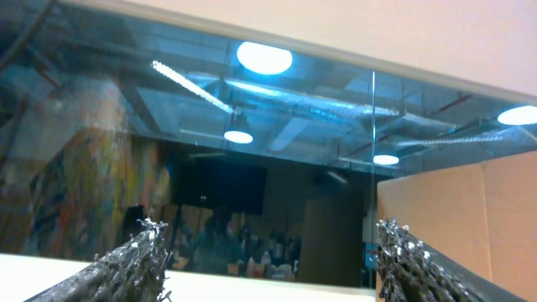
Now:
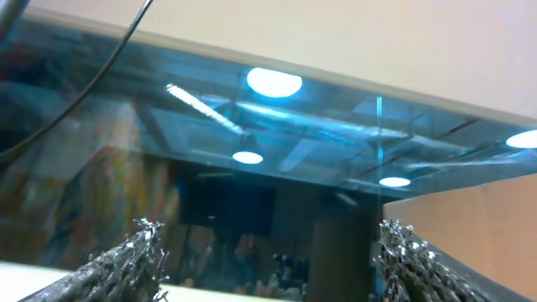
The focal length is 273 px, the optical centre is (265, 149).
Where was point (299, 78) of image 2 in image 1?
[290, 53]
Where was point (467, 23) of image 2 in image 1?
out of view
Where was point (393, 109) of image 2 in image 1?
[384, 87]
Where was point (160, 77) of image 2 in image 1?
[145, 54]
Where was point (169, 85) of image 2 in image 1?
[154, 63]
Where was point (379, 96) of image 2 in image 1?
[373, 73]
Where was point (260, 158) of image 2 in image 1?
[250, 138]
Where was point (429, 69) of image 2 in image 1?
[424, 44]
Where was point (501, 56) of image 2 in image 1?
[497, 31]
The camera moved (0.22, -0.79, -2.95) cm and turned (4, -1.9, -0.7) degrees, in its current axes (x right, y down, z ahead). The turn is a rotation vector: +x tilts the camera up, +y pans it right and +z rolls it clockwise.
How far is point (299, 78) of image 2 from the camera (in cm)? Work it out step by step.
Match in image 1: (290, 53)
Lens distortion: small
Corrected for the turn = (290, 53) rotated by (-4, 1.9, 0.7) degrees = (300, 74)
Disparity in y = 74 - 78 = -4 px, too small to triangulate
Estimated depth ≈ 126.4 cm
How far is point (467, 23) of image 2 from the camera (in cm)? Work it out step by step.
Match in image 1: out of view, so can't triangulate
Estimated depth ≈ 130.6 cm
